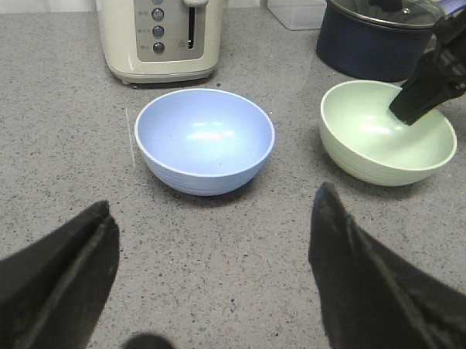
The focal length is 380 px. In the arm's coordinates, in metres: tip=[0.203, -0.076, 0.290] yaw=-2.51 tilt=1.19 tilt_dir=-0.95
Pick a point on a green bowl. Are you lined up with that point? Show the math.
Green bowl: pixel (382, 151)
Going straight down, the gripper lands: below the image
Offset right in the image ≈ 0.192 m
Offset up in the image ≈ 0.254 m
Image right, in the arm's axes = (cos(yaw), sin(yaw)) = (cos(-2.51), sin(-2.51)) = (-0.807, -0.590)
Image up, in the arm's axes = (-sin(yaw), cos(yaw)) = (0.590, -0.807)
Move = offset right × image right + offset up × image up = 0.192 × (-0.807, -0.590) + 0.254 × (0.590, -0.807) = (-0.005, -0.318) m
Target = tip + move = (0.203, -0.076) + (-0.005, -0.318) = (0.198, -0.394) m
Distance to move = √((-0.005)² + (-0.318)²) = 0.318 m
Lined up (within 0.02 m)? 0.318 ≥ 0.02, so no
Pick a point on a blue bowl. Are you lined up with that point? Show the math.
Blue bowl: pixel (205, 140)
Going straight down, the gripper lands: below the image
Offset right in the image ≈ -0.008 m
Offset up in the image ≈ 0.249 m
Image right, in the arm's axes = (cos(yaw), sin(yaw)) = (cos(-2.51), sin(-2.51)) = (-0.807, -0.590)
Image up, in the arm's axes = (-sin(yaw), cos(yaw)) = (0.590, -0.807)
Move = offset right × image right + offset up × image up = -0.008 × (-0.807, -0.590) + 0.249 × (0.590, -0.807) = (0.153, -0.196) m
Target = tip + move = (0.203, -0.076) + (0.153, -0.196) = (0.356, -0.272) m
Distance to move = √(0.153² + (-0.196)²) = 0.249 m
Lined up (within 0.02 m)? 0.249 ≥ 0.02, so no
